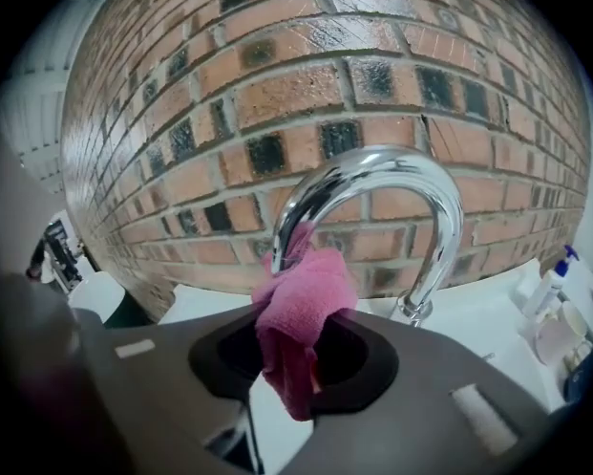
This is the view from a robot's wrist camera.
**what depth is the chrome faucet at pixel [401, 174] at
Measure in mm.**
57

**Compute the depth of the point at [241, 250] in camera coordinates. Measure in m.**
0.217

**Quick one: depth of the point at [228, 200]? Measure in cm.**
17.6

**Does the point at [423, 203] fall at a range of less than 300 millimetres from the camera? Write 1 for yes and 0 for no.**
1

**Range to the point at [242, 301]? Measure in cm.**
27.1

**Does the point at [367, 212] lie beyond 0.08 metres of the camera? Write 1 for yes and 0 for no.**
1

